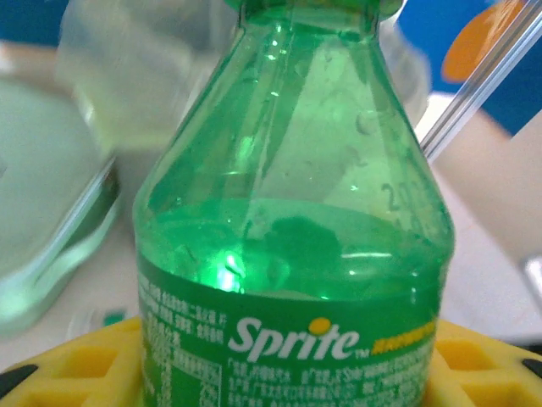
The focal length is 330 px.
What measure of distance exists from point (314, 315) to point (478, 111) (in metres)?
0.82

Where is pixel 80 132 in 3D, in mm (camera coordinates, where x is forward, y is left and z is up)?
(382, 220, 81)

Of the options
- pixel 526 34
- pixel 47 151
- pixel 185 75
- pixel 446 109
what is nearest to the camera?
pixel 185 75

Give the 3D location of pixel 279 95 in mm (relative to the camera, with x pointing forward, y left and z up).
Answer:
(61, -2, 20)

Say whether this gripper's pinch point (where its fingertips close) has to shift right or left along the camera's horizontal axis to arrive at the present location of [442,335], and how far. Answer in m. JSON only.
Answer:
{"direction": "right", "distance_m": 0.037}

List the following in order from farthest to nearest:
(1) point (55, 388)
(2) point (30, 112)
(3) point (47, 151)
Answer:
1. (2) point (30, 112)
2. (3) point (47, 151)
3. (1) point (55, 388)

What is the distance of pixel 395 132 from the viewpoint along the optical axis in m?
0.06

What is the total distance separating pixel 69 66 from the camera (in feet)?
0.62

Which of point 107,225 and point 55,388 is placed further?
point 107,225

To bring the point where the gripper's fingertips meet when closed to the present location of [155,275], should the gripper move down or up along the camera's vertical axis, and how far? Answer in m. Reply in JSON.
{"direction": "up", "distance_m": 0.023}

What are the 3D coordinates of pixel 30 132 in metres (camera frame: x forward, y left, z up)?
(0.361, 0.265, 0.077)

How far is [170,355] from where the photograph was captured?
5.3cm

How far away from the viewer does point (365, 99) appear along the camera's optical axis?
0.199 feet

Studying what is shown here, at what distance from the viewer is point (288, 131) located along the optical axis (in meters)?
0.06

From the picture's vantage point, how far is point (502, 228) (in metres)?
0.67

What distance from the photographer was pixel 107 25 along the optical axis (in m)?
0.19

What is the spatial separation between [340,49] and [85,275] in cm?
38.9

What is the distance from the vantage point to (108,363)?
69mm

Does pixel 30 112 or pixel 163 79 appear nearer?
pixel 163 79

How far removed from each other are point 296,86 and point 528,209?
749mm

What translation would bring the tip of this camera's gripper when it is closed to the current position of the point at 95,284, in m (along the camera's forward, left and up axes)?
(0.269, 0.195, -0.054)

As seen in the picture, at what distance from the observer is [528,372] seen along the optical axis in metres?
0.06

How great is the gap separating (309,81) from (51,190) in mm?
344

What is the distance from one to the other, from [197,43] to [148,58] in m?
0.21

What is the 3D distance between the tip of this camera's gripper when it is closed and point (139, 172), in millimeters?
217

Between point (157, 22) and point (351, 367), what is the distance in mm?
358

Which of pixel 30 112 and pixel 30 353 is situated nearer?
pixel 30 353
